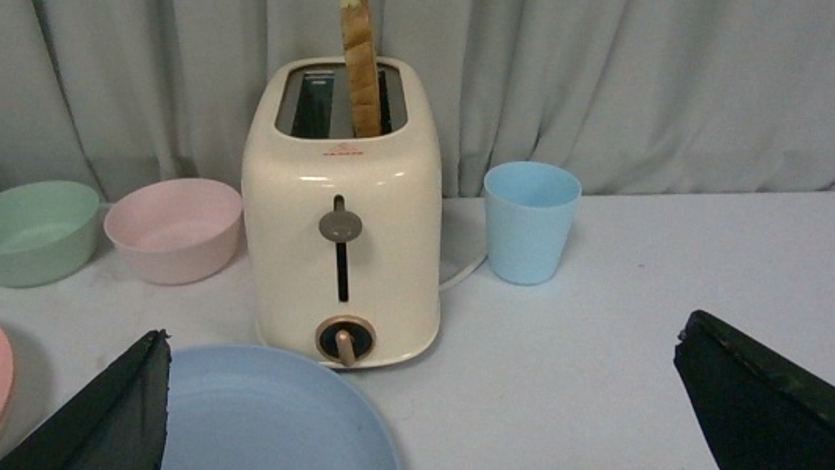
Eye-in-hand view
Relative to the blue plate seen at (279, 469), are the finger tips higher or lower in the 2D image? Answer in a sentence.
The finger tips are higher in the 2D image.

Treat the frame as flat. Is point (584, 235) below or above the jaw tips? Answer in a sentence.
Point (584, 235) appears above the jaw tips in the frame.

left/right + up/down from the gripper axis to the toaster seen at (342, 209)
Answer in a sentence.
It's 1.2 cm to the left and 12.0 cm down in the gripper's frame.

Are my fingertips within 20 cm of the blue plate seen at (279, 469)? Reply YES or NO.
NO.

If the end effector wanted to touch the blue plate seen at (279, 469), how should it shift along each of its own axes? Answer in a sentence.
Go 5.0 cm to the left, 25.8 cm down and 16.3 cm forward.

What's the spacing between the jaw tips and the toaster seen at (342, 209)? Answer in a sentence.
The separation between the fingertips and the toaster seen at (342, 209) measures 26.4 cm.

